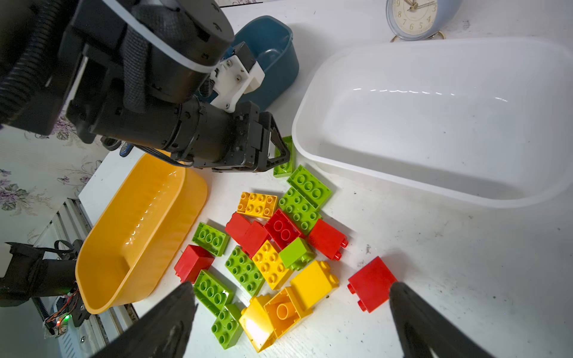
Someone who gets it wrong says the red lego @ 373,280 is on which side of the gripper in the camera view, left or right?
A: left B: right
A
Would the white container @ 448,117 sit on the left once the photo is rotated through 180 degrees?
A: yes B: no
A
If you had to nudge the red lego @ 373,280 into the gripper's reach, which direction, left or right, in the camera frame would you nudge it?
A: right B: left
B
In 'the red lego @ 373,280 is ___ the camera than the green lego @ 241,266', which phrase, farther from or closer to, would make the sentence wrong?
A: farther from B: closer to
A
